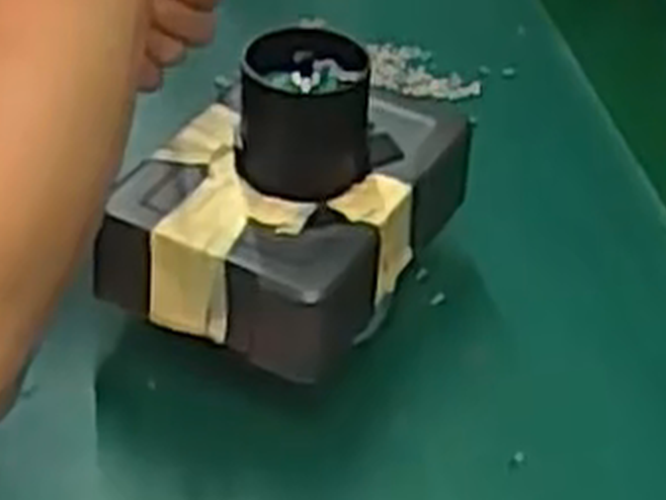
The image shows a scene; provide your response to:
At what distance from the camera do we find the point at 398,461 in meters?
0.611

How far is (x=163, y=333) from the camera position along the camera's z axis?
2.083 feet

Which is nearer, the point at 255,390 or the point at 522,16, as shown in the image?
the point at 255,390

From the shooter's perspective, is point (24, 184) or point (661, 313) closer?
point (24, 184)

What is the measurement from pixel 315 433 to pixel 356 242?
8.4 centimetres

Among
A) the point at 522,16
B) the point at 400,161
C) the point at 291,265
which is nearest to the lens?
the point at 291,265

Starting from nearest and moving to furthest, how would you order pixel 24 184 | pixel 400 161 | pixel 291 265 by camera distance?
pixel 24 184
pixel 291 265
pixel 400 161

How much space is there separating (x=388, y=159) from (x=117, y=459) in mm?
177

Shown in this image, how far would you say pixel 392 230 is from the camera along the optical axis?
0.633m

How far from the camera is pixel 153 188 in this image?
626mm

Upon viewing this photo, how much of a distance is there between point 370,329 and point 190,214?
0.109m

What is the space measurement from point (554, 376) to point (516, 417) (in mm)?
32

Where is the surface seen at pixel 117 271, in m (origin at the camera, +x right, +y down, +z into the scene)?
(-0.091, 0.009, 0.625)

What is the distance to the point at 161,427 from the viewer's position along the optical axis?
24.39 inches

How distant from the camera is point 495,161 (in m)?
0.792

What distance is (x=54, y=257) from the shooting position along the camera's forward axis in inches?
19.68

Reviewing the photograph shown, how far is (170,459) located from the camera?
0.608 meters

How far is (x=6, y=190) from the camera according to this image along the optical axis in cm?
48.5

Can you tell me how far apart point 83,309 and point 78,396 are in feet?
0.123

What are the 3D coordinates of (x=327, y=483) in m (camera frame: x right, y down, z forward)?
(-0.002, 0.095, 0.599)

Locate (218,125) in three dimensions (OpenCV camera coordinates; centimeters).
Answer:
(-5.2, -5.7, 66.4)

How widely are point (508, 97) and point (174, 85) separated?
22.6 centimetres

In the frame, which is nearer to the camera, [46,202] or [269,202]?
[46,202]
